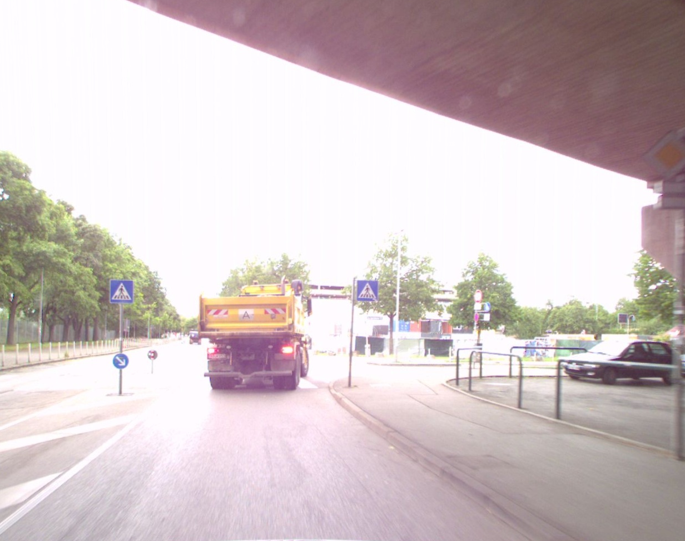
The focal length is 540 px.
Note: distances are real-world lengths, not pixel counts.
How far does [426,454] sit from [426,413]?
3.26 m

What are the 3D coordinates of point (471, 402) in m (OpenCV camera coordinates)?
(2.54, 2.69, 11.10)

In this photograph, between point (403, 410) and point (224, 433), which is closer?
point (224, 433)

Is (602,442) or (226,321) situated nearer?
(602,442)

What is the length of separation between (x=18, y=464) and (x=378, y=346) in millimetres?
46708

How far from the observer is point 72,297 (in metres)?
46.7

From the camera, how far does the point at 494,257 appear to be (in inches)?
1996

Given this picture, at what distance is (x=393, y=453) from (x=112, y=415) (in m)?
5.64

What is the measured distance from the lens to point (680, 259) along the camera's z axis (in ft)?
41.0

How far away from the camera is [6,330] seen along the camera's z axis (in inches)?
1689

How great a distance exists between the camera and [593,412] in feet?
34.7

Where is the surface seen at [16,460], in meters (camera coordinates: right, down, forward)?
(-3.93, 2.24, 5.83)

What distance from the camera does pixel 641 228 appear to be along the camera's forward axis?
43.4ft

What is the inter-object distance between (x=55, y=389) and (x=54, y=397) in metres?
2.28

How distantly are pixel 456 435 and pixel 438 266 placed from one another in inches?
1654

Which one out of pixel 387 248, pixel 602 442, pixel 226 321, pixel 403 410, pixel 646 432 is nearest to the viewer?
pixel 602 442

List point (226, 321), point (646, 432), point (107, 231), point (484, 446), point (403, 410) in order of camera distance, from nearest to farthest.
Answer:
point (484, 446)
point (646, 432)
point (403, 410)
point (226, 321)
point (107, 231)

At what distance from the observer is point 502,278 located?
48334mm

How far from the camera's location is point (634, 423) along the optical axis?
363 inches

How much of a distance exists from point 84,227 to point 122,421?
51132 millimetres

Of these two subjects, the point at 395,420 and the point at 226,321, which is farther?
the point at 226,321

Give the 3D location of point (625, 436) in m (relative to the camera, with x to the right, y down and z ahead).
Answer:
(3.71, 2.22, 7.51)

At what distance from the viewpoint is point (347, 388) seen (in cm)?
1399
